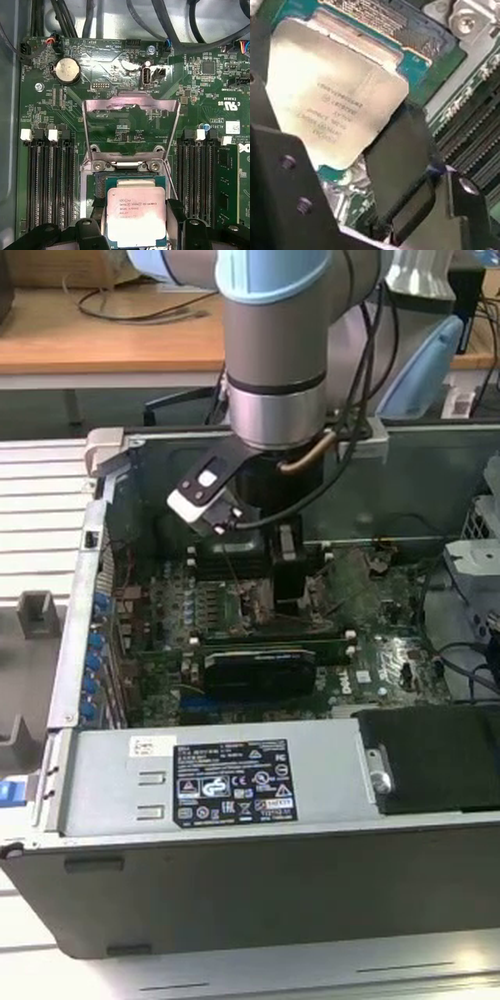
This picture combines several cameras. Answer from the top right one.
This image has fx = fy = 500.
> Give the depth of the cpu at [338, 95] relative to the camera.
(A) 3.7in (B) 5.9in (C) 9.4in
(B) 5.9in
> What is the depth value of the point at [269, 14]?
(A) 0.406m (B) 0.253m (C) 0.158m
(C) 0.158m
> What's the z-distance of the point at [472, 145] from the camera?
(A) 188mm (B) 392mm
(A) 188mm
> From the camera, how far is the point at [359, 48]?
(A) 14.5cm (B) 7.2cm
(A) 14.5cm
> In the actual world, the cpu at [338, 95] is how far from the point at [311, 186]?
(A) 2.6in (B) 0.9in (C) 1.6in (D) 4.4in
(A) 2.6in
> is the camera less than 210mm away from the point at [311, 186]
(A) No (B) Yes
(B) Yes
